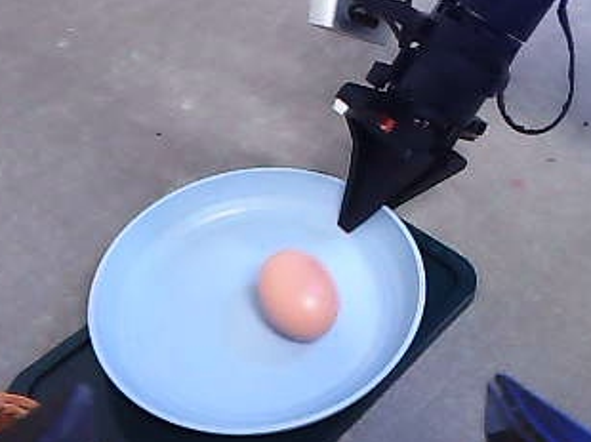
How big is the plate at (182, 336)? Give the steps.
Real size ≈ 20.4 cm
Edge pixels: (90, 301), (424, 301)
Size in pixels = 424 - 90 = 334 px
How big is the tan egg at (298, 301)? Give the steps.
Real size ≈ 5.8 cm
Edge pixels: (298, 252), (298, 340)
Size in pixels = 340 - 252 = 88 px
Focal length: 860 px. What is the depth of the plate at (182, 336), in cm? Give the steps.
Distance from the camera = focal length * real size / size in pixels = 860 * 20.4 / 334 = 52.5 cm
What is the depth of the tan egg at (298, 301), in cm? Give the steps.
Distance from the camera = focal length * real size / size in pixels = 860 * 5.8 / 88 = 56.7 cm
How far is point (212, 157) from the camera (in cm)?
66.7
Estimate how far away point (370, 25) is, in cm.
54.7
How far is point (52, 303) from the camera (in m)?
0.565
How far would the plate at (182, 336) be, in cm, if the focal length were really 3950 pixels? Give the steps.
Distance from the camera = focal length * real size / size in pixels = 3950 * 20.4 / 334 = 241.3 cm
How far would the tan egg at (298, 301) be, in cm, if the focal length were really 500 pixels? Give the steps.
Distance from the camera = focal length * real size / size in pixels = 500 * 5.8 / 88 = 33.0 cm
